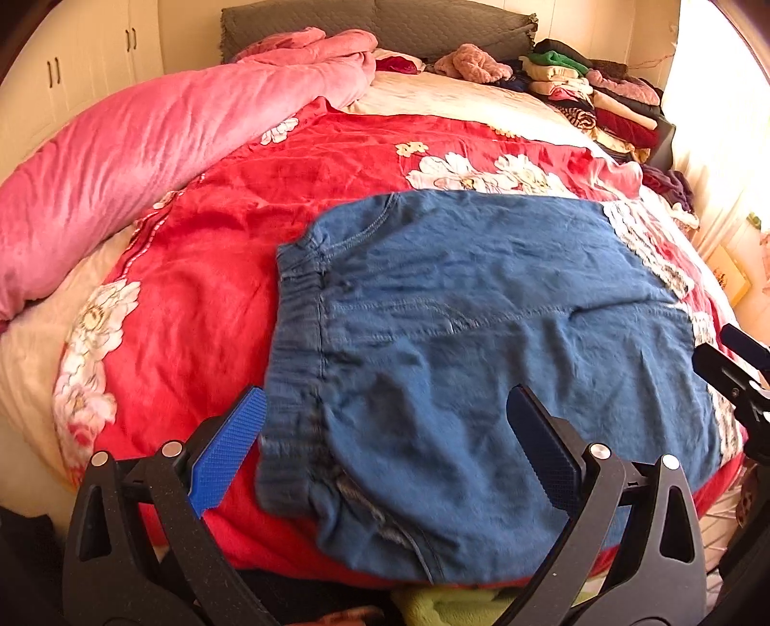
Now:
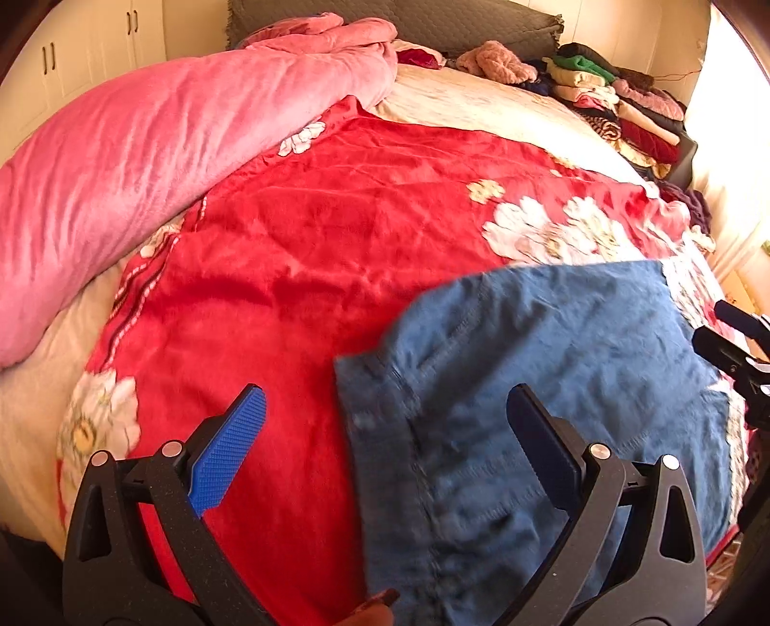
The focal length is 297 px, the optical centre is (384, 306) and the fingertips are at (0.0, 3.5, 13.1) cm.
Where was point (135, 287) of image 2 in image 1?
[148, 225]
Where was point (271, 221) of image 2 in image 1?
[248, 177]
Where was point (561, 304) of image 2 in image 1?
[459, 209]
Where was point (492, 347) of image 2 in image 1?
[389, 231]
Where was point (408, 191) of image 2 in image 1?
[346, 151]
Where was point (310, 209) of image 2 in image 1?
[275, 167]
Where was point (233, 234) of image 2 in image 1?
[222, 186]
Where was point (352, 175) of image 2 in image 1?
[311, 149]
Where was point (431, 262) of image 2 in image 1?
[359, 194]
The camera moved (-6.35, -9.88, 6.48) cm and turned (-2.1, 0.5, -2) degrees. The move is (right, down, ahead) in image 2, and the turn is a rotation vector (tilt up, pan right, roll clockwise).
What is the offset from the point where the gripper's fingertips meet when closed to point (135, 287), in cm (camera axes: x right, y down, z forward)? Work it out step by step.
In image 1: (148, 225)
Lens distortion: too large to triangulate
Estimated depth ~ 19.1 cm
Right of the camera ~ -21.7 cm
Down from the camera ~ -1.7 cm
Offset = (right, down, depth) - fingertips = (-21.7, -1.7, 19.1) - (0.0, 3.5, 13.1) = (-21.7, -5.2, 6.0) cm
Between the fingers? no
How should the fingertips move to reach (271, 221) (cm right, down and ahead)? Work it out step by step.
In image 1: (248, 177)
Lens distortion: too large to triangulate
Estimated depth ~ 23.6 cm
Right of the camera ~ -9.7 cm
Down from the camera ~ -7.3 cm
Offset = (right, down, depth) - fingertips = (-9.7, -7.3, 23.6) - (0.0, 3.5, 13.1) = (-9.7, -10.8, 10.5) cm
Between the fingers? no
